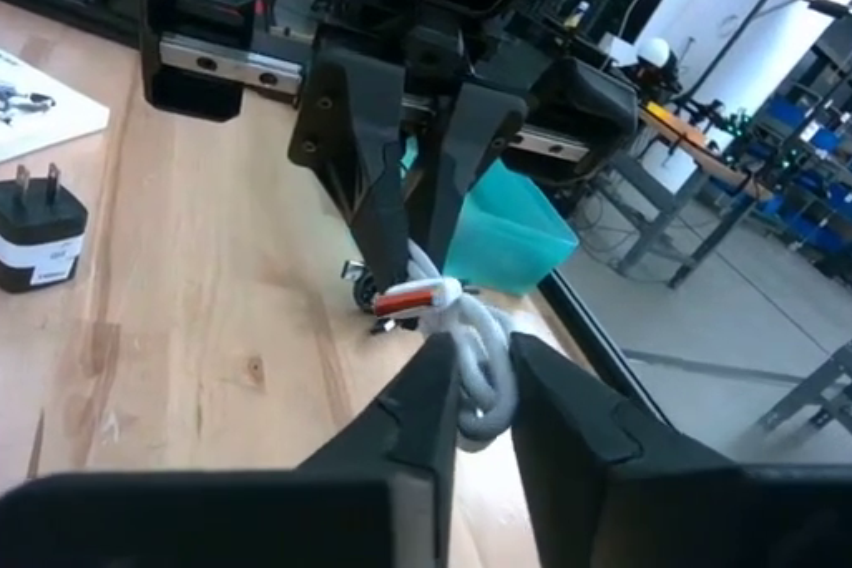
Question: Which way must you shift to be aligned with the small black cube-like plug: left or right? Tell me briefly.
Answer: Relative to my fingers, the small black cube-like plug is on my left.

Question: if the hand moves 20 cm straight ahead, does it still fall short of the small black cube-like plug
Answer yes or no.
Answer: no

